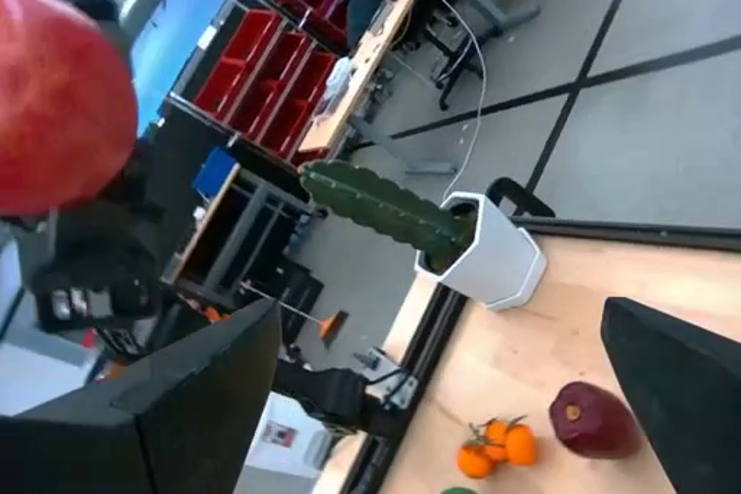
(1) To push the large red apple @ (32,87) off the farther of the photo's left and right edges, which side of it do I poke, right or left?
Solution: Left.
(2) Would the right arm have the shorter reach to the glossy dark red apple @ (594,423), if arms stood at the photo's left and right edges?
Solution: Yes.
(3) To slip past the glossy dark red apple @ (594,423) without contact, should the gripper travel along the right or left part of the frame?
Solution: Left.
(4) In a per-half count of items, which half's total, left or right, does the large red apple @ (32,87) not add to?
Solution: Right.
